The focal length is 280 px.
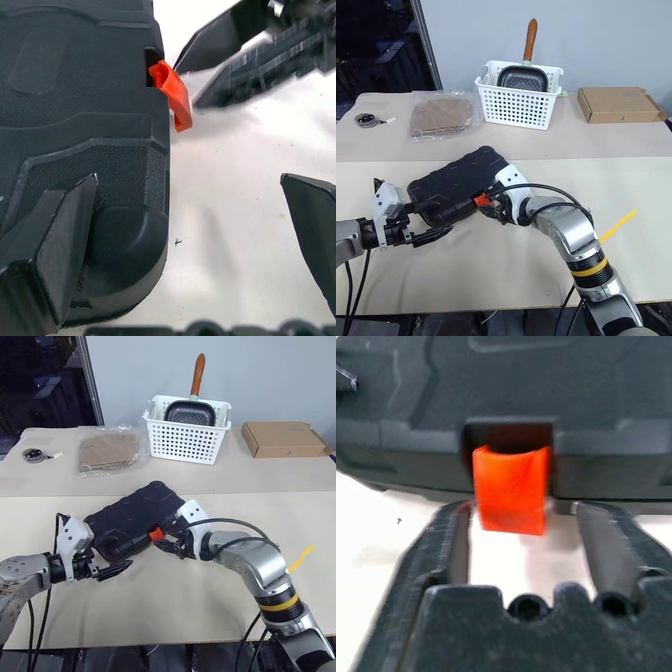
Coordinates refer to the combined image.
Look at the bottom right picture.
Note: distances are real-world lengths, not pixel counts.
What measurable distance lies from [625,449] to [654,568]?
0.039 meters

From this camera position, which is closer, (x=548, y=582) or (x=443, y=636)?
(x=443, y=636)

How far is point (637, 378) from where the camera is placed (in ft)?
0.310

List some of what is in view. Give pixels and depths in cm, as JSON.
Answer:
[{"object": "orange latch", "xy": [510, 490], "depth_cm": 9.8}]

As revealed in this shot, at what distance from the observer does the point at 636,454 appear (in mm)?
85

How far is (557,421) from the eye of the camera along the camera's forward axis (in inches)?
3.68

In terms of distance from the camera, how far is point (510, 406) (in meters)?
0.101

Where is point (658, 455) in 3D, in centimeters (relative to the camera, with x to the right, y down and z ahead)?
(4.8, -1.5, 8.5)

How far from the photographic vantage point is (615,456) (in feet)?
0.286

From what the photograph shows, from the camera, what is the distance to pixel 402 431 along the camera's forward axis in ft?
0.360

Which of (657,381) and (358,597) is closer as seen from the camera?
(657,381)

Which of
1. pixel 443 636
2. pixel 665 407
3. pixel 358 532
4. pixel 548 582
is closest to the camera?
pixel 443 636

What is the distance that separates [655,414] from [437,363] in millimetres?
92

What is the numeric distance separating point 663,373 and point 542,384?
0.136 ft

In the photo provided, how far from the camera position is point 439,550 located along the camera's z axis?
6.7cm

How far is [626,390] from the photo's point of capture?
0.094m

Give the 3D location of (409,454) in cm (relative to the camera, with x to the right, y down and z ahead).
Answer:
(-3.8, -2.0, 11.1)
